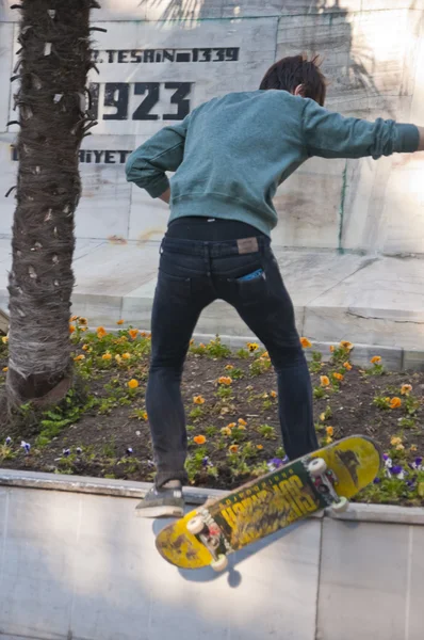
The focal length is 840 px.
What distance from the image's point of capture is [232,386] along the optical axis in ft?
16.9

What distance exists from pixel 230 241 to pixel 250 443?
140cm

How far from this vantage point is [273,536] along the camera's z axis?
131 inches

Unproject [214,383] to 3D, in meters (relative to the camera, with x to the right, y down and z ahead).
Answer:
(0.02, 0.39, 5.21)

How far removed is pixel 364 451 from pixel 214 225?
104 cm

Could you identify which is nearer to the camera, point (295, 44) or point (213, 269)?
point (213, 269)

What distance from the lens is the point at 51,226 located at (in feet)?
15.3

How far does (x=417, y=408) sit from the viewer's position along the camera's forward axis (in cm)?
462

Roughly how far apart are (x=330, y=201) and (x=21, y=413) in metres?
4.79

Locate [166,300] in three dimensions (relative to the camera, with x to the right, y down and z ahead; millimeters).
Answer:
(-176, -76, 3275)

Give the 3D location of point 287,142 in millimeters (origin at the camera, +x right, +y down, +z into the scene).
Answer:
(292, -689, 3279)

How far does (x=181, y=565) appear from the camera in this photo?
10.6 ft

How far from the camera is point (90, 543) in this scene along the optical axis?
357 centimetres

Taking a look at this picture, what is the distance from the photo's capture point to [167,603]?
342cm

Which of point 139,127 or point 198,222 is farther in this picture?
point 139,127

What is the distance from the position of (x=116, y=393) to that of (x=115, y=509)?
1.65 m

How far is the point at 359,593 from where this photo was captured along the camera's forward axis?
325 cm

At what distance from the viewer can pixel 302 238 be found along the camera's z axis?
8625 mm

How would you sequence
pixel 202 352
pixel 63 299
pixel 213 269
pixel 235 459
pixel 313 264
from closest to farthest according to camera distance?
pixel 213 269, pixel 235 459, pixel 63 299, pixel 202 352, pixel 313 264

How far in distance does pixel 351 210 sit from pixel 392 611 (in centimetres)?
574

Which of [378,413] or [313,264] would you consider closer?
[378,413]

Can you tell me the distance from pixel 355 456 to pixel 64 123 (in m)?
2.56

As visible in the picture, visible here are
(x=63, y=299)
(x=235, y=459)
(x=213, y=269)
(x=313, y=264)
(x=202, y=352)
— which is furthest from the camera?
(x=313, y=264)
